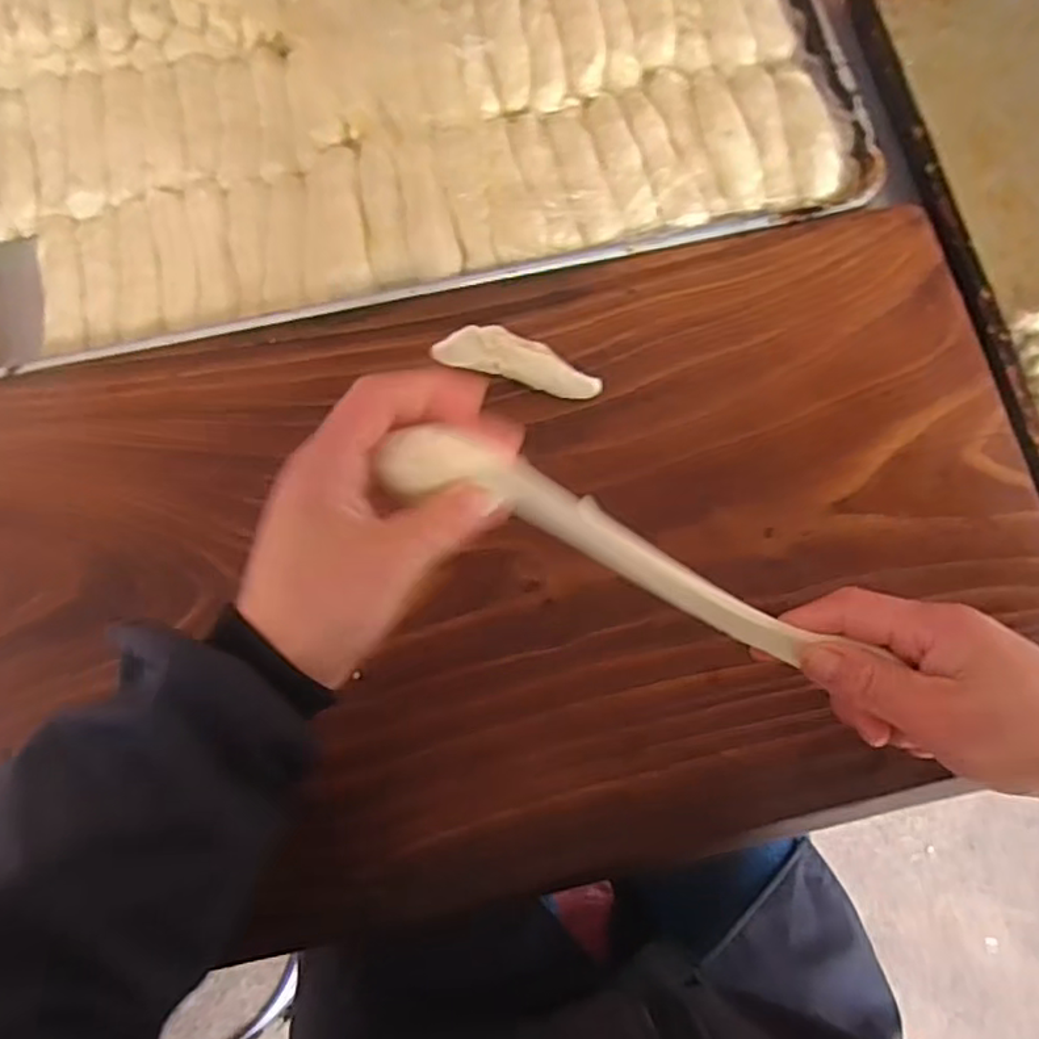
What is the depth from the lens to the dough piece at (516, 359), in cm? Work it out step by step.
Edges: (437, 341), (602, 389)
Real size across the view ≈ 9.7 cm
Size in the image = sqrt((602 - 437)^2 + (389 - 341)^2) = 172 px
Focal length ≈ 760 px
Distance = focal length * real size / size in the image = 760 * 9.7 / 172 = 42.9 cm
